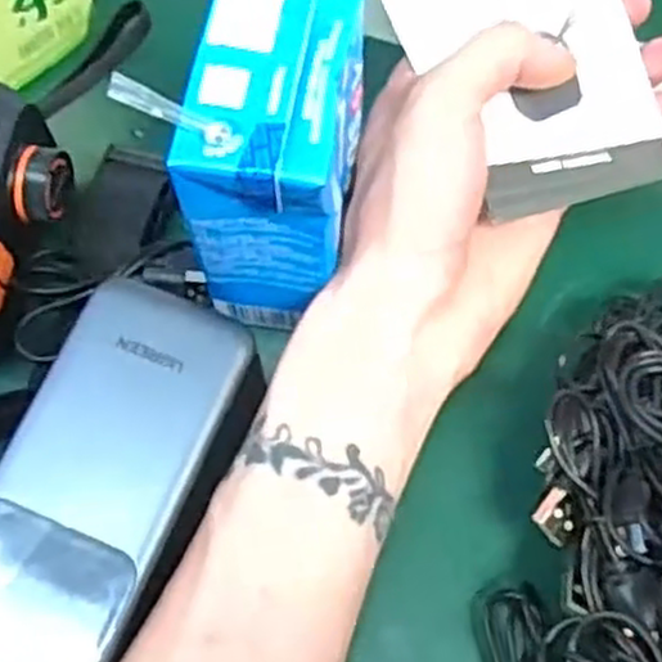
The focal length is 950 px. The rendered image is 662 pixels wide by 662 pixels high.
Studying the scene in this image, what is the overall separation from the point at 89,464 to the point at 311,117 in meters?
0.12

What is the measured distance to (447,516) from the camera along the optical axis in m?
0.32

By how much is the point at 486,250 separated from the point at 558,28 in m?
0.08

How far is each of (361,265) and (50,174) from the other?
113 mm

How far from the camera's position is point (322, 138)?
24.0 cm

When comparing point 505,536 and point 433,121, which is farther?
point 505,536

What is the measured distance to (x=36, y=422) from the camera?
0.28 m

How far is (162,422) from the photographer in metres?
0.28

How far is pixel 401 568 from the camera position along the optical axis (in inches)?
12.60

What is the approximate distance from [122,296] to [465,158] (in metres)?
0.11

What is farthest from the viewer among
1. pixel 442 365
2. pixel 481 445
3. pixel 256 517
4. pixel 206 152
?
pixel 481 445

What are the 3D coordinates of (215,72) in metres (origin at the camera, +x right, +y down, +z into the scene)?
(-0.030, -0.067, 0.245)

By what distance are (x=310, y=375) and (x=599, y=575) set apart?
0.10 meters

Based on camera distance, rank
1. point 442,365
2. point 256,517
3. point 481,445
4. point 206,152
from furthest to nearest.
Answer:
1. point 481,445
2. point 442,365
3. point 256,517
4. point 206,152

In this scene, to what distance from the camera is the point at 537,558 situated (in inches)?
12.07

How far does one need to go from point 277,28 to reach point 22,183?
0.11 metres

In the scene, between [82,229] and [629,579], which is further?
[82,229]

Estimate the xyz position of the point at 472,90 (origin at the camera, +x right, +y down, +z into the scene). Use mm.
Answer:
(43, -72, 282)

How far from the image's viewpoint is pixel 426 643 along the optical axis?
307mm

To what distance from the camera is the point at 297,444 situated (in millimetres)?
270

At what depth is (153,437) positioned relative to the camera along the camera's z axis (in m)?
0.28

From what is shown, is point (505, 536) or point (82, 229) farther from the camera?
point (82, 229)

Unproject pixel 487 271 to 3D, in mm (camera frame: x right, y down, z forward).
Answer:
(51, -19, 304)
